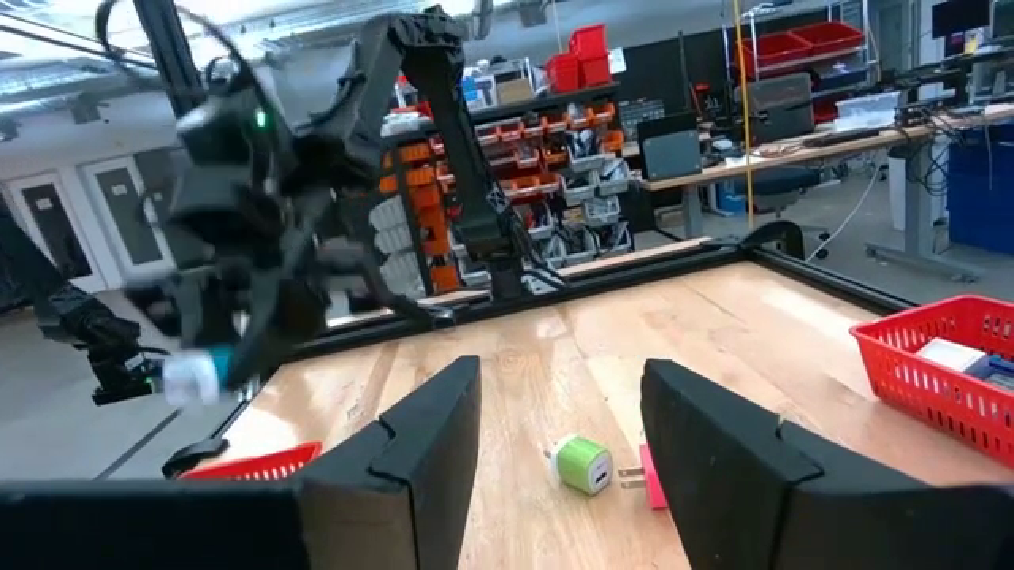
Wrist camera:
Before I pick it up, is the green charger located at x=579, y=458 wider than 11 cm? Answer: No
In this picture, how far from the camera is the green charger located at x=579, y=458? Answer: 35.9 cm
